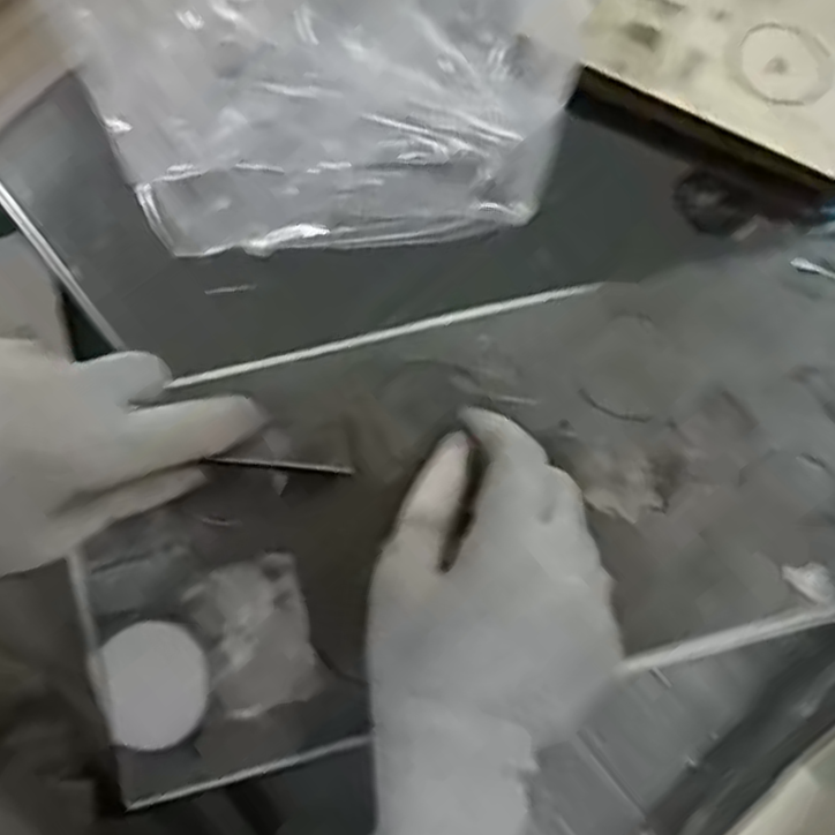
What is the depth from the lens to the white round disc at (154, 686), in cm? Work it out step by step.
Opposite edges: (152, 620), (152, 752)
True size across the line of sight ≈ 4.8 cm
Apparent size = 752 - 620 = 132 px
Focal length ≈ 860 px
Depth = focal length * true size / apparent size = 860 * 4.8 / 132 = 31.3 cm
